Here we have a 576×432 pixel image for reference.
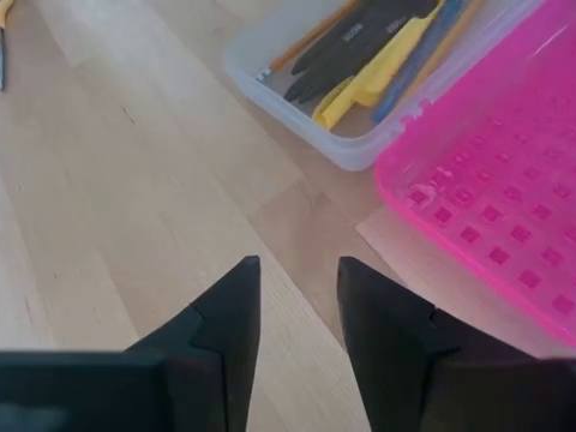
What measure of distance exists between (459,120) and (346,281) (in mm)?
182

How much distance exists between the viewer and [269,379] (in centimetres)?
19.8

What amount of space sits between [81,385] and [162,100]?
0.999ft

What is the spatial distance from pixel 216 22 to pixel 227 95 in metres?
0.09

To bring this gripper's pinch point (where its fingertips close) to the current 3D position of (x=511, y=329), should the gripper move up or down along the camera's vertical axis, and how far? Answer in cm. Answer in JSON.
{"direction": "down", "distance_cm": 3.6}

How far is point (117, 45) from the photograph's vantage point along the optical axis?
13.61 inches

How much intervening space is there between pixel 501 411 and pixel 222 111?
27.5 centimetres

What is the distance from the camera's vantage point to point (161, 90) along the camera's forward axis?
31.0 centimetres

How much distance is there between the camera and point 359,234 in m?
0.23

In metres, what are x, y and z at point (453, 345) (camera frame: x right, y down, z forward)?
(0.026, 0.020, 0.063)

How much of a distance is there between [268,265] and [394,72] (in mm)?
157

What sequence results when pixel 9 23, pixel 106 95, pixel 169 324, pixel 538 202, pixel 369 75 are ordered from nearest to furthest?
1. pixel 169 324
2. pixel 538 202
3. pixel 369 75
4. pixel 106 95
5. pixel 9 23

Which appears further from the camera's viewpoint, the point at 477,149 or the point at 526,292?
the point at 477,149

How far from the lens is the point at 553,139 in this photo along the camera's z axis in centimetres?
22.8

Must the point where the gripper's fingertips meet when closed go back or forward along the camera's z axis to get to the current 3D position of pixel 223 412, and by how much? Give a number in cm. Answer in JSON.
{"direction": "back", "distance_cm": 4.6}

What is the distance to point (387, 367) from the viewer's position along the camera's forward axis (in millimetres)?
74

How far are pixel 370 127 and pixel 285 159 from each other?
59 mm

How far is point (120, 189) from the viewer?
0.27 meters

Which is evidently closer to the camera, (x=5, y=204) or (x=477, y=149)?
(x=477, y=149)

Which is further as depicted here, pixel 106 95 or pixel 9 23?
pixel 9 23

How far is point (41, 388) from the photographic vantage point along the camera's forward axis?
0.03 m

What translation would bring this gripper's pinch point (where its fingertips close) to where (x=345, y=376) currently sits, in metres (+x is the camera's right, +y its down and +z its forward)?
(0.024, 0.061, 0.084)

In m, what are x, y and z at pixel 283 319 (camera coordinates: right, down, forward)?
(-0.003, 0.056, 0.211)

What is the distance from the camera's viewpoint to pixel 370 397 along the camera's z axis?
84 mm

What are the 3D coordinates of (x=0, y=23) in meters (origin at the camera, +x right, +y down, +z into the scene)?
(-0.304, -0.204, 0.387)

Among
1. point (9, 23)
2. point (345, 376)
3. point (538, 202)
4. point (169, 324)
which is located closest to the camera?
point (169, 324)

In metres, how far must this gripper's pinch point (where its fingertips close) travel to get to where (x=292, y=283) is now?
0.11
